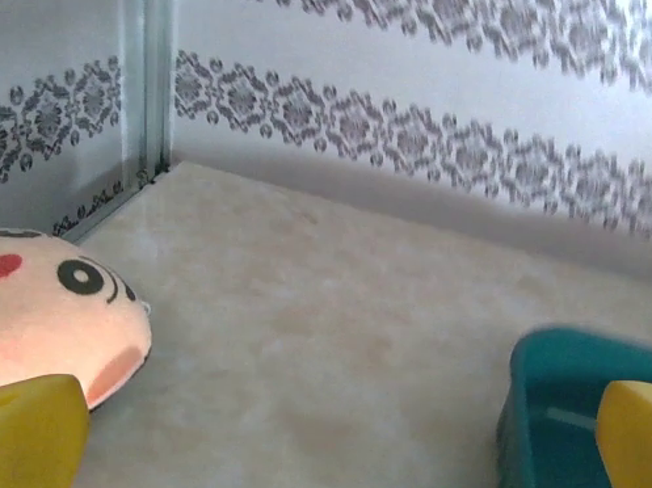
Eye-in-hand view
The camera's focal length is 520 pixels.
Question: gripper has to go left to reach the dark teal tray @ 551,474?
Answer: No.

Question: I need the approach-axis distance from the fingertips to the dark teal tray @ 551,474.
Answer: About 129 millimetres, forward only.

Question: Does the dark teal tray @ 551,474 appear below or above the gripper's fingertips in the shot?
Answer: In the shot, the dark teal tray @ 551,474 is below the gripper's fingertips.

